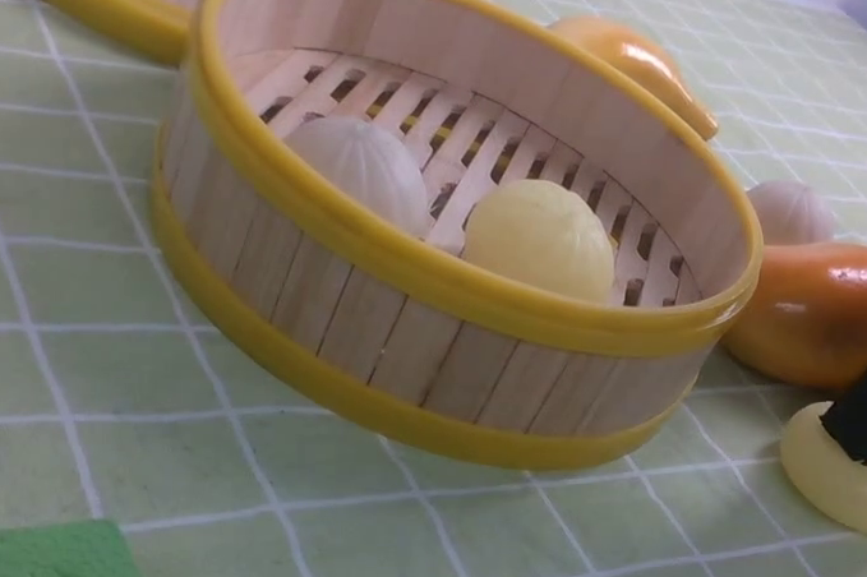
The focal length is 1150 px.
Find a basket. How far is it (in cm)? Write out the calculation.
Pixel: (506, 374)
Edges: (173, 105), (717, 340)
Size in pixels = √((717 − 173)² + (340 − 105)²) = 593 px
True size ≈ 19.3 cm
Depth = focal length × true size ÷ size in pixels = 1150 × 19.3 ÷ 593 = 37.4 cm
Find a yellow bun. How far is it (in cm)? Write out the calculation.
Pixel: (535, 234)
Edges: (471, 210), (613, 257)
Size in pixels = √((613 − 471)² + (257 − 210)²) = 150 px
True size ≈ 5.0 cm
Depth = focal length × true size ÷ size in pixels = 1150 × 5.0 ÷ 150 = 38.3 cm
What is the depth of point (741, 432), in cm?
45.0
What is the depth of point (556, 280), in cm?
37.4
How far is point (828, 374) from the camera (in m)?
0.475
